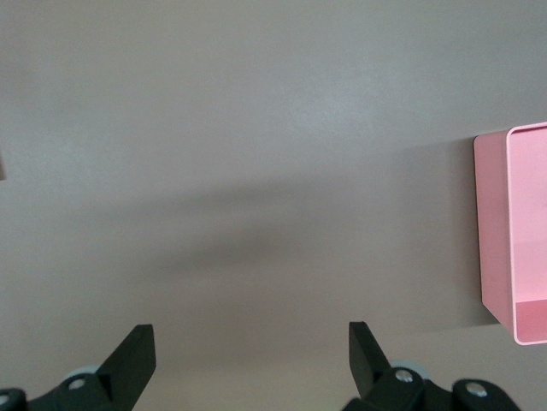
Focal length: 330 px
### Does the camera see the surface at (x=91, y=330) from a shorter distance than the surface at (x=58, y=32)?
No

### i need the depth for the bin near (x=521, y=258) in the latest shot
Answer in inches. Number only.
22.3

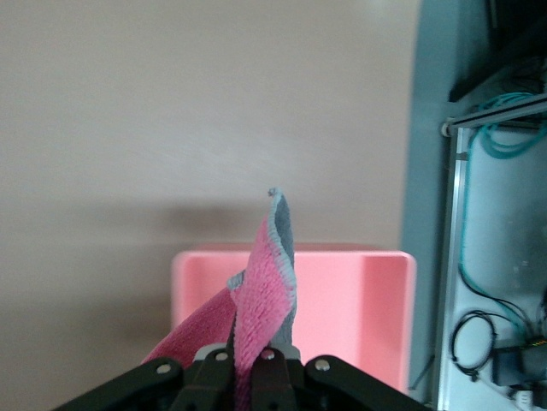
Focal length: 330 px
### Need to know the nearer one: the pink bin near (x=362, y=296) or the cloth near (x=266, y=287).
cloth

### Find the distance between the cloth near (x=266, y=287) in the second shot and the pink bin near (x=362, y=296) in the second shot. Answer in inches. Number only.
13.7

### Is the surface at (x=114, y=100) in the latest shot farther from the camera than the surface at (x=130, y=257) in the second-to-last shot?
No

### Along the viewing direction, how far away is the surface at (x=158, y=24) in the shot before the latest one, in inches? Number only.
20.9

